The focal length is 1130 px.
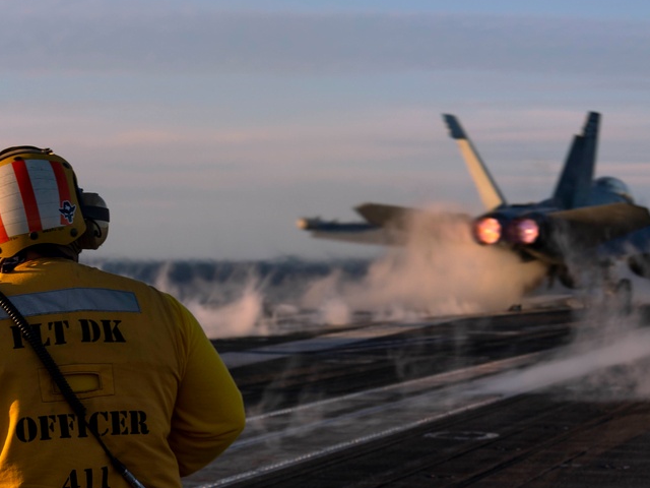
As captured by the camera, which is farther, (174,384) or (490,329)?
(490,329)

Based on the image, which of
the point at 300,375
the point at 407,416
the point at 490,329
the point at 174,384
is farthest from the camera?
the point at 490,329

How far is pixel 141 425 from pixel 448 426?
44.8 feet

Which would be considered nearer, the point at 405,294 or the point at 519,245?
the point at 519,245

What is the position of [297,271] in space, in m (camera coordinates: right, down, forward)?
(-1.75, 1.75, 70.94)

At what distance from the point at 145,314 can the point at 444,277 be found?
4247cm

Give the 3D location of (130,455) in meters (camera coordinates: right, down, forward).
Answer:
(-0.61, 0.67, 3.57)

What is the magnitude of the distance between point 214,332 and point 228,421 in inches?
1287

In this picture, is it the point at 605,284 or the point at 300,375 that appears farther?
the point at 605,284

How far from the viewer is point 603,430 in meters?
16.4

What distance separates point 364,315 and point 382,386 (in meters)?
23.1

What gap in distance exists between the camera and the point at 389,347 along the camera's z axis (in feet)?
101

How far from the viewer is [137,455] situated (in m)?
3.58

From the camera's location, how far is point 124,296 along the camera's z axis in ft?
12.0

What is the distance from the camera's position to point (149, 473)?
3623 millimetres

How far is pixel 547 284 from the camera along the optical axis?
143 feet

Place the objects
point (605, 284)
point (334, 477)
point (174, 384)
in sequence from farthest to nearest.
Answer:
point (605, 284) > point (334, 477) > point (174, 384)

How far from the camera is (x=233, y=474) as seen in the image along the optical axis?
43.2 ft

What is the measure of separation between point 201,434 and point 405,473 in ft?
31.3

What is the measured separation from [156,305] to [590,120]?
149ft

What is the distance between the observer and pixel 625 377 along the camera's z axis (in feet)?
76.3

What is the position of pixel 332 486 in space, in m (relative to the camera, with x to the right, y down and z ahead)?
(0.08, 2.65, 12.35)

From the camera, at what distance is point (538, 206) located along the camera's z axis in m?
42.3
